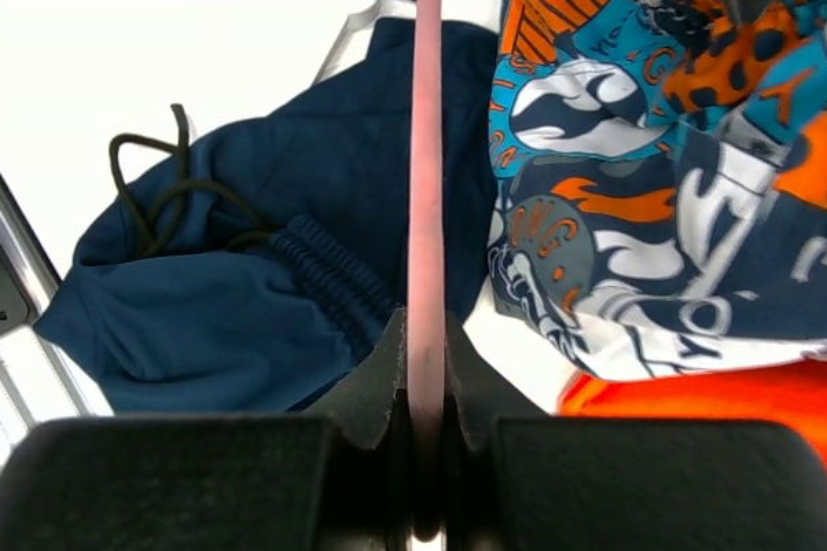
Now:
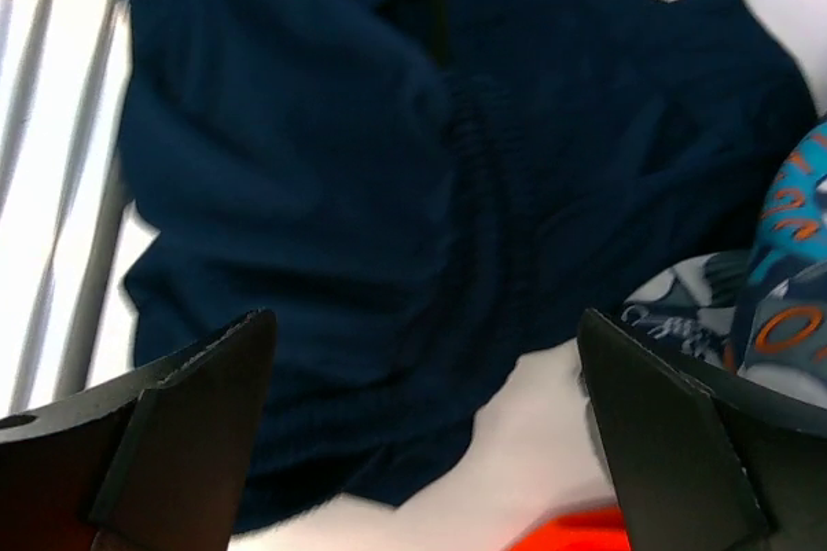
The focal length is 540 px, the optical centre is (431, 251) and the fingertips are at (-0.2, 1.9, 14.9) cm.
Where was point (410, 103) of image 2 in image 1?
[265, 288]
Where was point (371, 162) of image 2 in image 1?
[275, 327]
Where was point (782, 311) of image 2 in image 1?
[513, 216]
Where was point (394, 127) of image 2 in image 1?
[269, 305]
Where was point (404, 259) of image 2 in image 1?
[330, 362]
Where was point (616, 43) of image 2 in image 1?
[353, 113]
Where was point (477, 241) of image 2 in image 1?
[358, 320]
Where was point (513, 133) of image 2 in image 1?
[333, 242]
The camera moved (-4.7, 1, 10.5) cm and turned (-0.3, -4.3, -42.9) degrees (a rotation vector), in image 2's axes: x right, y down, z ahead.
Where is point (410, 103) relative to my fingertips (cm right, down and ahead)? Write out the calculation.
Match in image 1: (265, 288)
Lens distortion: small
Without the rotation = (265, 288) rotated by (0.3, 4.3, 42.9) degrees = (325, 179)
Shift in x = 325 - 410 = -85 px
Pixels from centre = 325 - 431 = -106 px
Depth = (focal length × move right - pixels from centre × move ahead) / shift = (540 × (-4.7) - (-106) × 10.5) / (-85) = (-2538 - (-1113)) / (-85) = -1425 / (-85) = 16.8 cm
Right of the camera = (x - centre x) × depth / focal length = (410 - 431) × 16.8 / 540 = -0.7 cm
Down from the camera = (y - centre y) × depth / focal length = (103 - 251) × 16.8 / 540 = -4.6 cm
Offset = (right, down, depth) - fingertips = (-0.7, -4.6, 16.8) - (-0.2, 1.9, 14.9) = (-0.5, -6.5, 1.9) cm
Between the fingers? no
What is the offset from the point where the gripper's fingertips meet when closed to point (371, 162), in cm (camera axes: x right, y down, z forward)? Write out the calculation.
Match in image 1: (275, 327)
Lens distortion: small
Without the rotation = (275, 327) rotated by (0.3, 4.3, 42.9) degrees = (306, 213)
Shift in x = 306 - 371 = -65 px
Pixels from centre = 306 - 431 = -125 px
Depth = (focal length × move right - pixels from centre × move ahead) / shift = (540 × (-4.7) - (-125) × 10.5) / (-65) = (-2538 - (-1312.5)) / (-65) = -1225.5 / (-65) = 18.9 cm
Right of the camera = (x - centre x) × depth / focal length = (371 - 431) × 18.9 / 540 = -2.1 cm
Down from the camera = (y - centre y) × depth / focal length = (162 - 251) × 18.9 / 540 = -3.1 cm
Offset = (right, down, depth) - fingertips = (-2.1, -3.1, 18.9) - (-0.2, 1.9, 14.9) = (-1.9, -5.0, 4.0) cm
Between the fingers? no
